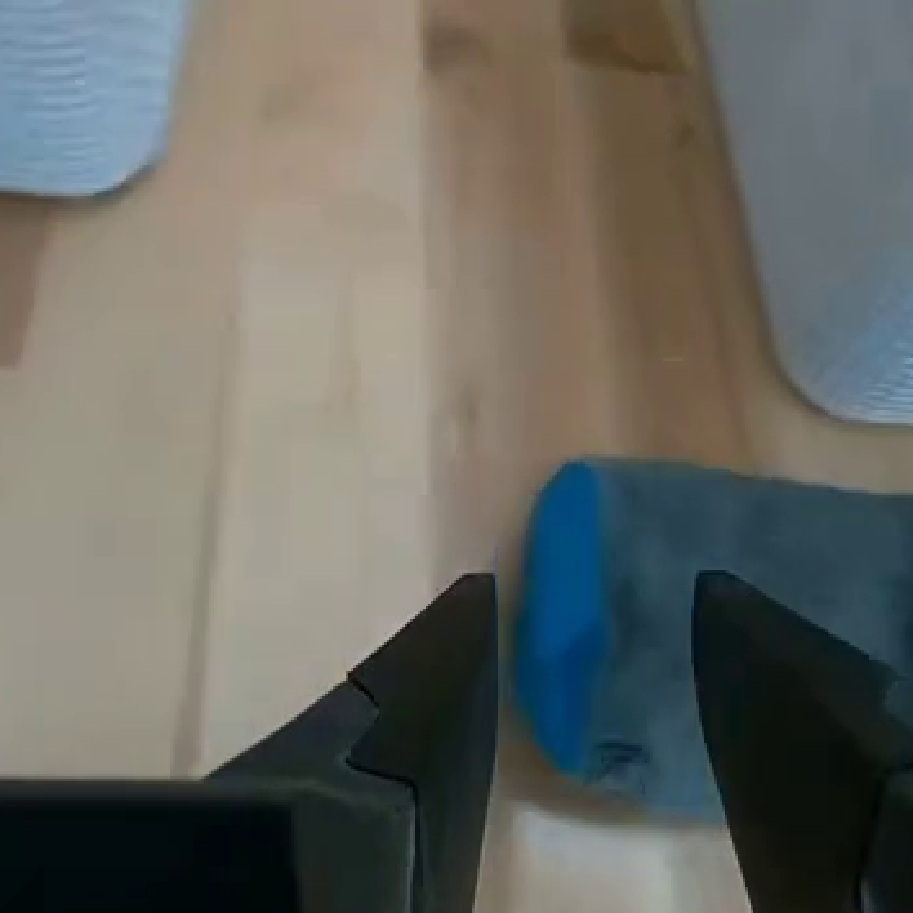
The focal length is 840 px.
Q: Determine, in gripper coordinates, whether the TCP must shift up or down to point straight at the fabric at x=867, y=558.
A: down
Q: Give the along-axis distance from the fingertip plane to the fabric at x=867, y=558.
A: 2.9 in
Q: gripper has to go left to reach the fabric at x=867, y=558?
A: no
